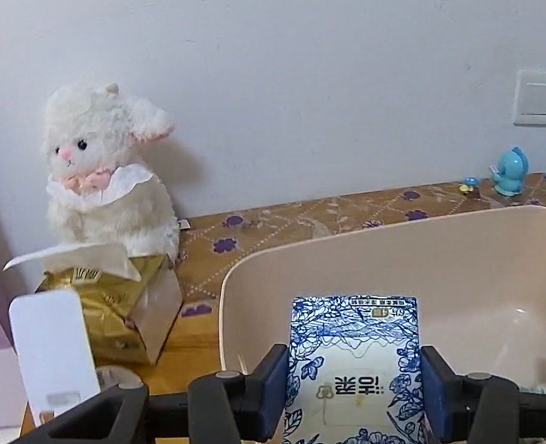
| the spot at pixel (201, 133) z-depth | 56 centimetres. |
| distance between the spot at pixel (21, 153) and the spot at pixel (201, 133) | 25 centimetres. |
| camera-to-spot at pixel (21, 153) distance | 54 centimetres. |
| the spot at pixel (450, 24) → the spot at pixel (228, 390) length | 57 centimetres. |
| the spot at pixel (228, 390) observed depth | 10 centimetres. |
| depth of the spot at pixel (416, 78) | 55 centimetres. |
| the spot at pixel (177, 235) depth estimate | 54 centimetres. |
